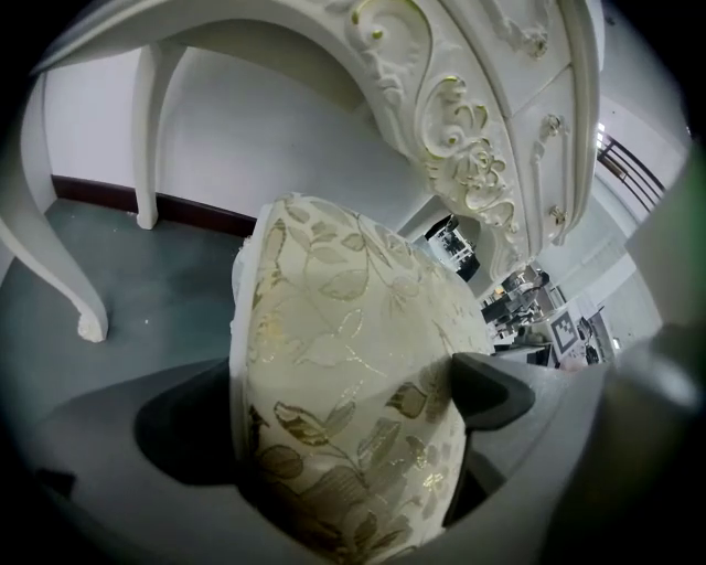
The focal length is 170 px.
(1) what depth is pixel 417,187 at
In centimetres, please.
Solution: around 55.5 cm
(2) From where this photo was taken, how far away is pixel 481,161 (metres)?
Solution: around 0.118 m
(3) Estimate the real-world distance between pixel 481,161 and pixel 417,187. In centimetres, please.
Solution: around 50.7 cm
